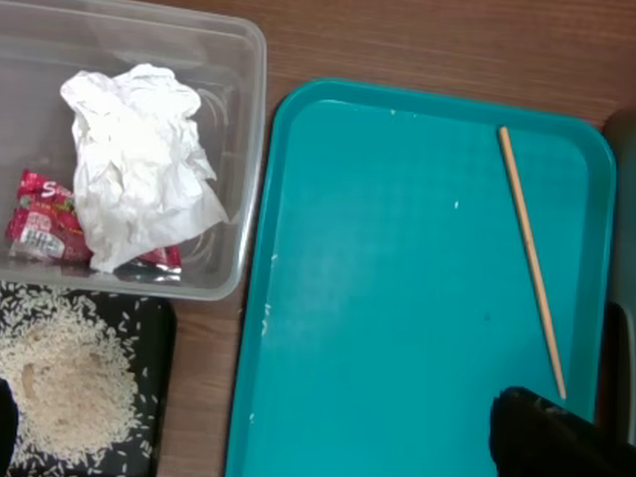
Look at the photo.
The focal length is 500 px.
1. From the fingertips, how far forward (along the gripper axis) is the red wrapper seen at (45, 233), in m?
0.265 m.
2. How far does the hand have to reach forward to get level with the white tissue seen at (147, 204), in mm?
274 mm.
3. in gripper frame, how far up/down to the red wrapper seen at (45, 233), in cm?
Down by 9.5 cm.
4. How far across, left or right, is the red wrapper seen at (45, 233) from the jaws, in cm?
Left by 15.9 cm.
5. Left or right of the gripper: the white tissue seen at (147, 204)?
Left.
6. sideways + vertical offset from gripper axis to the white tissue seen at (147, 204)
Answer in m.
Left by 0.081 m; down by 0.076 m.
